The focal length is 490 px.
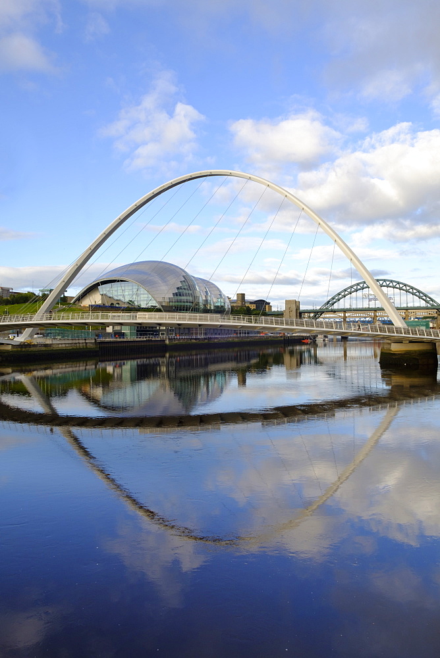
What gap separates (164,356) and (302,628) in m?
65.0

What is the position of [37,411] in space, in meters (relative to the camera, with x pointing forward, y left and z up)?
(24.48, 9.05, -4.11)

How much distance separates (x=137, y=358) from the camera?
67250mm

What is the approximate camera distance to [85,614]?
6.76 metres

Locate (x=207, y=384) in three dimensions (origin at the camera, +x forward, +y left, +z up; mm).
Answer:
(37344, 973, -4217)

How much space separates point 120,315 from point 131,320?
6809 millimetres

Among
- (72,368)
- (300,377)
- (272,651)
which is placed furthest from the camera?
(72,368)

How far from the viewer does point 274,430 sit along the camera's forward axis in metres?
19.5

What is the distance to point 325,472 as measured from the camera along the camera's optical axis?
13.4m

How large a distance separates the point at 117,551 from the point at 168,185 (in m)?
43.7

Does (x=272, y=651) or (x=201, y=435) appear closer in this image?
(x=272, y=651)

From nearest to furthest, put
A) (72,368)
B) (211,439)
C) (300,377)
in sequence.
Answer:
(211,439), (300,377), (72,368)

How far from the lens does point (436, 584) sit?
24.2ft

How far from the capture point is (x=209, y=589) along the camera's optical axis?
24.1ft

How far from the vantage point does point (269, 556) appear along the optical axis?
8.30 m

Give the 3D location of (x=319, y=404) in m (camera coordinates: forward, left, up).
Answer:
(26.16, -5.30, -4.04)

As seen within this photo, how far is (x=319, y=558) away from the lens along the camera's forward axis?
27.0 ft

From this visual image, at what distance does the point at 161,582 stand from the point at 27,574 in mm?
2204

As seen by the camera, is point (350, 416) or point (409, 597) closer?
point (409, 597)

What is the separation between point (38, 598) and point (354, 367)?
4704cm

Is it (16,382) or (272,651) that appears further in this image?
(16,382)

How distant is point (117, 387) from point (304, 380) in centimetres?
1453

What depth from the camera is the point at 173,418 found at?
23.1 m
